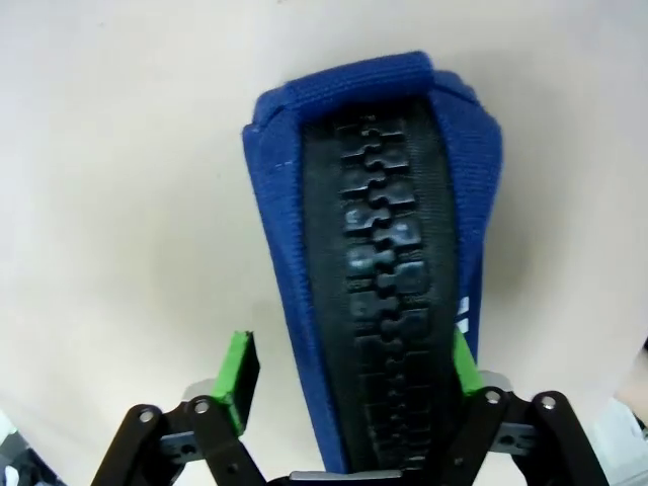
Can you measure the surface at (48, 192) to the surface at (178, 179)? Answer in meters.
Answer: 0.078 meters
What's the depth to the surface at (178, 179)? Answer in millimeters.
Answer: 140 millimeters
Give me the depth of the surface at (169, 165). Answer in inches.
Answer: 5.4 inches
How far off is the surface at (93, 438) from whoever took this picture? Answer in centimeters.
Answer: 25.6 centimeters
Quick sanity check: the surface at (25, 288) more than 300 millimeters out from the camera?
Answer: No
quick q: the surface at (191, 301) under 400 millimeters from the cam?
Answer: Yes
